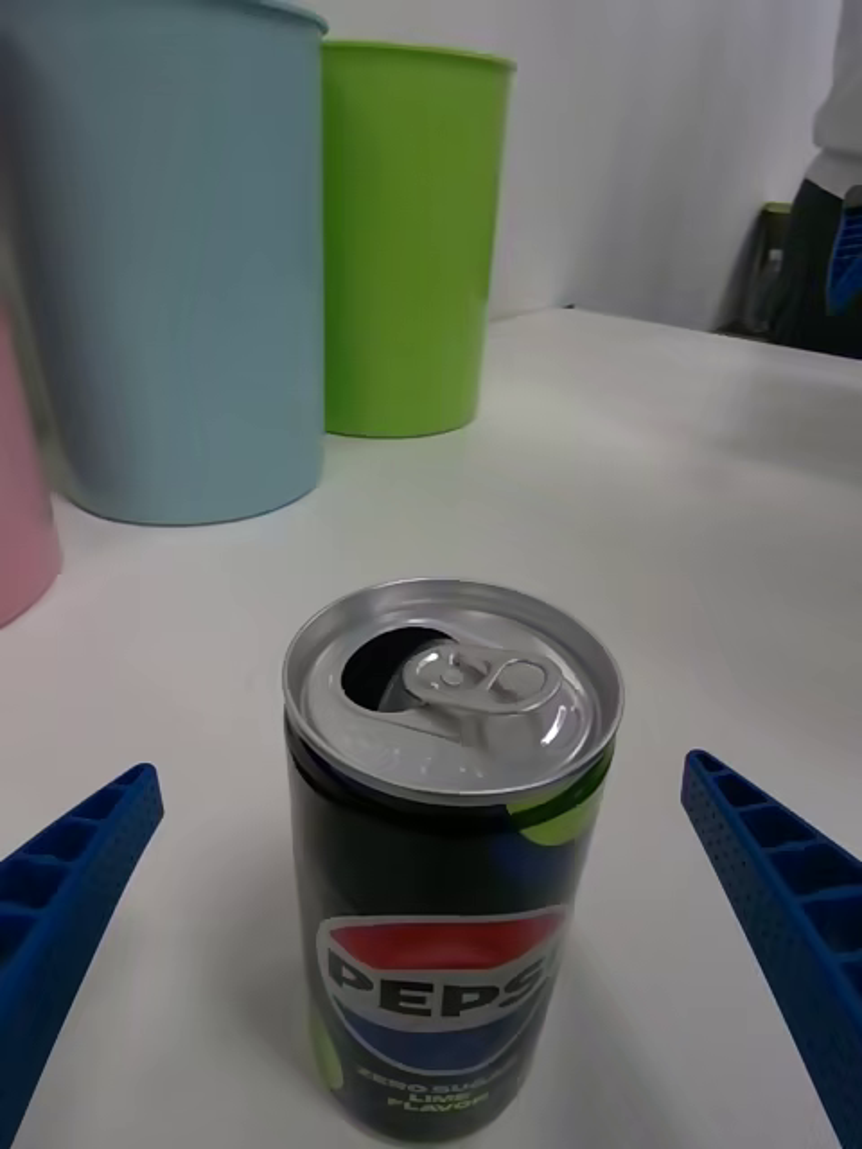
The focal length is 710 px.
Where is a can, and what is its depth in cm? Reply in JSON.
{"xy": [455, 844], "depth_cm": 9.3}
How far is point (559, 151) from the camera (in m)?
0.810
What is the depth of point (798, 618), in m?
0.312
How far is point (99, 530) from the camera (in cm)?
35.9
